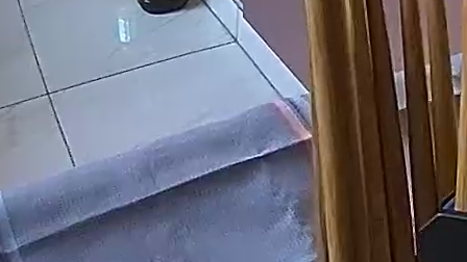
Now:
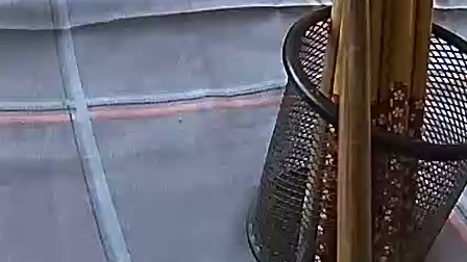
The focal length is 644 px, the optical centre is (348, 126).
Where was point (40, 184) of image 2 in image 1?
out of view
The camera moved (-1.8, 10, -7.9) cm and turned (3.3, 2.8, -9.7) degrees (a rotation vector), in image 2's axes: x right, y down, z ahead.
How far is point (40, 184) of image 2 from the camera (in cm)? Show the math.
Match in image 1: out of view, so can't triangulate
Depth ≈ 25.8 cm
